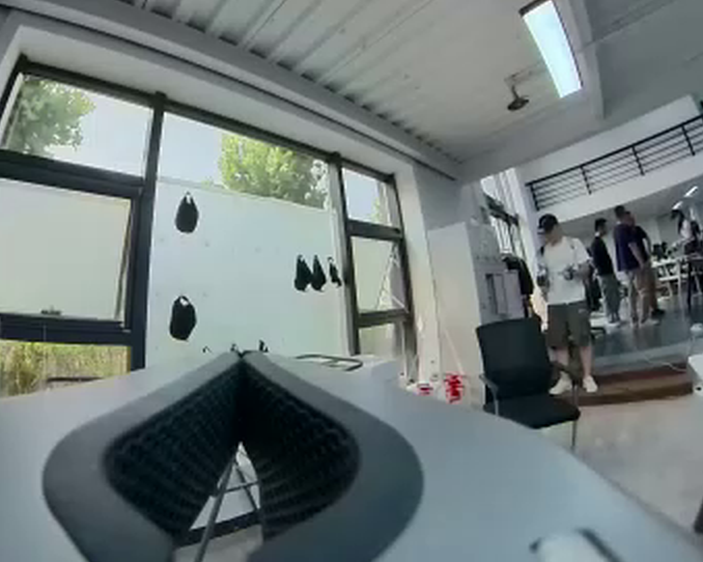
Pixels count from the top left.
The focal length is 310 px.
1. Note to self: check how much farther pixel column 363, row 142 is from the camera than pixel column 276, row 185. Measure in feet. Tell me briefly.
Around 1.3 ft, I think.
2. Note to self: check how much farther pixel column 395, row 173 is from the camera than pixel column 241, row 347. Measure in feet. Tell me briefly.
Around 4.8 ft, I think.
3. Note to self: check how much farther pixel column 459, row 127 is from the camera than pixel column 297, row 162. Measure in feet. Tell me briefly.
Around 2.3 ft, I think.
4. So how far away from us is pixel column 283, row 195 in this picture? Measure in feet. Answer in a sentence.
The camera is 7.6 ft from pixel column 283, row 195.
